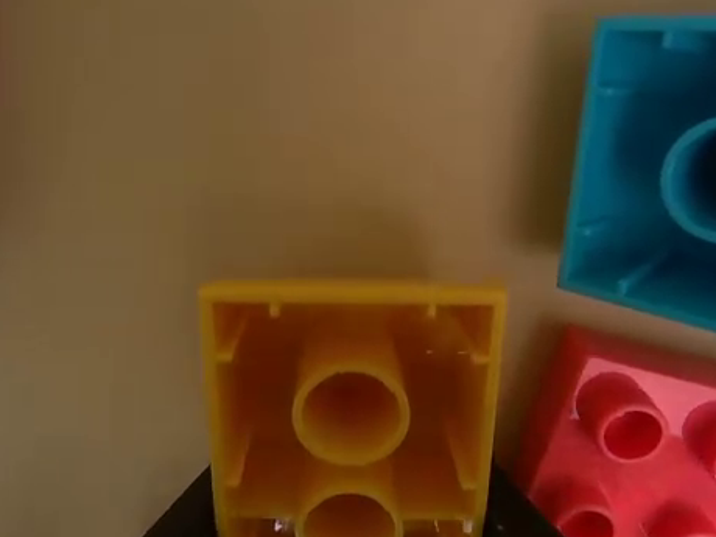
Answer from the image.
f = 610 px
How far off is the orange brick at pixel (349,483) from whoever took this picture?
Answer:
Seen from the camera, the orange brick at pixel (349,483) lies at a depth of 0.070 m.
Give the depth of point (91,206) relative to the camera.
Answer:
Relative to the camera, point (91,206) sits at a depth of 0.083 m.
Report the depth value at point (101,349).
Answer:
The camera's distance to point (101,349) comes out to 0.090 m.
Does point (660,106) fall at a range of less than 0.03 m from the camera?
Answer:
No.
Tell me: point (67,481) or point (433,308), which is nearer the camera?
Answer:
Between point (67,481) and point (433,308), the one that comes first in depth is point (433,308).
